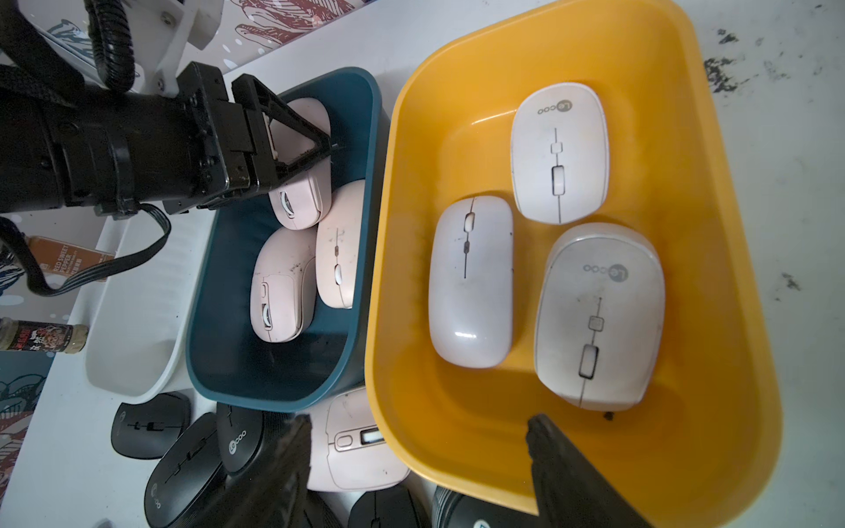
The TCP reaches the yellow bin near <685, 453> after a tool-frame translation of 109mm right, 34mm down and 14mm forward.
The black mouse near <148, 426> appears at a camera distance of 290mm.
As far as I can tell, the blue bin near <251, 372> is 258mm from the camera.
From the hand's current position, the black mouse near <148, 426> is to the left.
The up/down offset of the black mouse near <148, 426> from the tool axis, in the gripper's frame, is 178mm down.
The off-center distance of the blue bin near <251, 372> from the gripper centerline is 149mm left.
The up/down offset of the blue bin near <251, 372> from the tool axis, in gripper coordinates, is 109mm down.
